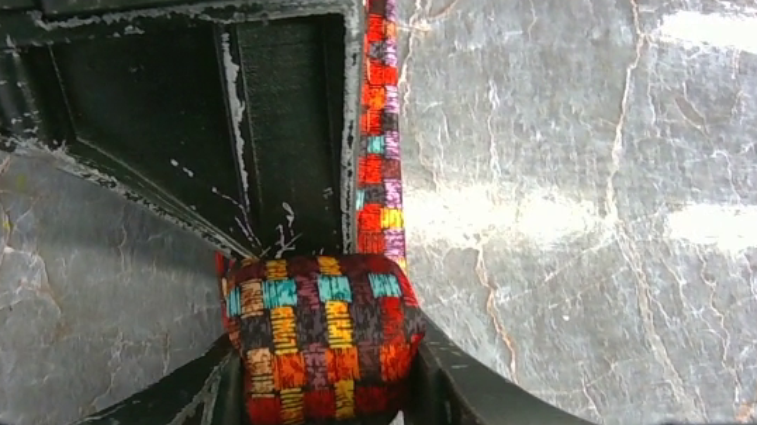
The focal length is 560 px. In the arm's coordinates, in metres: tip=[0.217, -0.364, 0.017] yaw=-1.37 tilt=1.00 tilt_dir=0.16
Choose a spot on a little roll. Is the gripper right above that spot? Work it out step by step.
Little roll: at (320, 355)
Going straight down, the gripper lands at: (332, 320)
Error right in the picture ≈ -0.005 m
Error up in the picture ≈ -0.007 m
Picture right, in the arm's axes = (cos(yaw), sin(yaw)) = (cos(-1.37), sin(-1.37)) = (0.199, -0.980)
Picture up, in the arm's axes = (-sin(yaw), cos(yaw)) = (0.980, 0.199)
Move = error right * picture right + error up * picture up = -0.005 * (0.199, -0.980) + (-0.007) * (0.980, 0.199) = (-0.008, 0.004) m
Target = tip + move = (0.217, -0.364) + (-0.008, 0.004) = (0.209, -0.360) m
Length of the move = sqrt((-0.008)^2 + 0.004^2) = 0.009 m
Lined up (within 0.02 m)? 0.009 < 0.02, so yes
